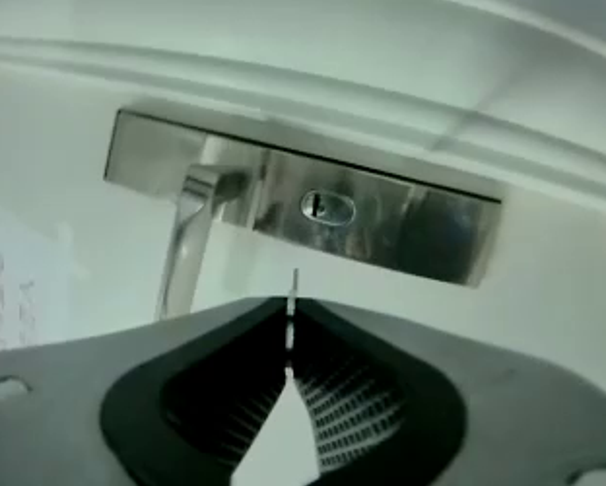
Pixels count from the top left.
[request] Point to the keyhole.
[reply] (x=329, y=207)
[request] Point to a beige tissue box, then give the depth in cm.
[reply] Not visible.
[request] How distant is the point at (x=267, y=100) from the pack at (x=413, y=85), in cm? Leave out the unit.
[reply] No pack visible.
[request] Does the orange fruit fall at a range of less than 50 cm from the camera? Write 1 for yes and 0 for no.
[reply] Not in the image.
